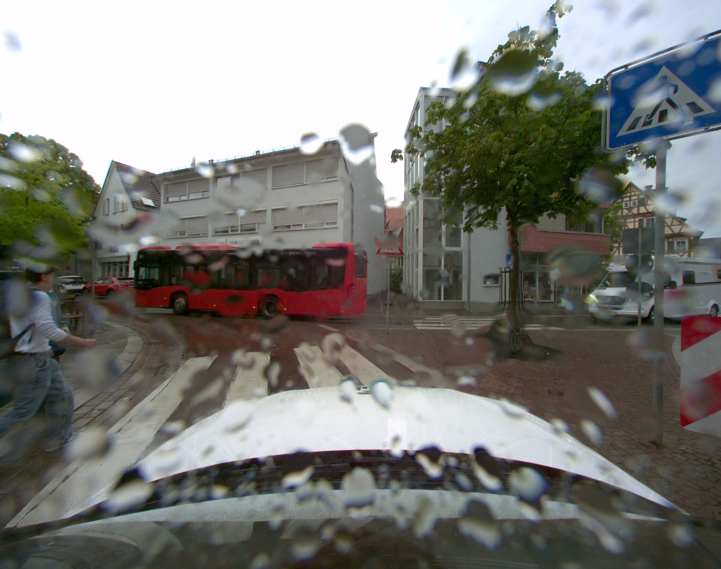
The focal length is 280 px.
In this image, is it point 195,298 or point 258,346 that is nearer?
point 258,346

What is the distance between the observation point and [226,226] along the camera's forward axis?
19308 mm

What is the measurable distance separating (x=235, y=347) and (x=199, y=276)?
12.2ft

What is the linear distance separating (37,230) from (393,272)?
24.2 metres

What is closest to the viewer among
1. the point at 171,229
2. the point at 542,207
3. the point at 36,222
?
the point at 542,207

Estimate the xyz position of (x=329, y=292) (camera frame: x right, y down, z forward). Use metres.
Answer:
(-1.17, 0.29, 10.52)

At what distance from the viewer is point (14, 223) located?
9218 millimetres

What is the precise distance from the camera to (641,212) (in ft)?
105

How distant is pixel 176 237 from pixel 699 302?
29.8 metres

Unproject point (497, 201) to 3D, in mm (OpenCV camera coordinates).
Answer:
(2602, -1544, 5227)

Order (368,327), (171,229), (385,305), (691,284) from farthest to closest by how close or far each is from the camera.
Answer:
(171,229) → (385,305) → (691,284) → (368,327)

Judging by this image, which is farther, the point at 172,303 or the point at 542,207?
the point at 172,303

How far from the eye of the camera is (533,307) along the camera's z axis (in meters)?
16.6

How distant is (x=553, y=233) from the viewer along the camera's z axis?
16019 millimetres

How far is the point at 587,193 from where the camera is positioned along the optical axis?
5780mm

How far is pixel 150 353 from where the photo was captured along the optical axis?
6.13 m

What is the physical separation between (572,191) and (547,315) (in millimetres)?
10276

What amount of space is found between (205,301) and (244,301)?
184 centimetres

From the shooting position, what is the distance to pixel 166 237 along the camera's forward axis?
21587mm

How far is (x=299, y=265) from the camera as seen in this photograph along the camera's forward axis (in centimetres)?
1097

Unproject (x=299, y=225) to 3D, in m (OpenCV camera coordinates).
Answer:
(-3.82, -3.63, 17.36)

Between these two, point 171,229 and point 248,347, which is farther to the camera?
point 171,229

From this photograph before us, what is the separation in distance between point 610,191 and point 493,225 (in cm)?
274
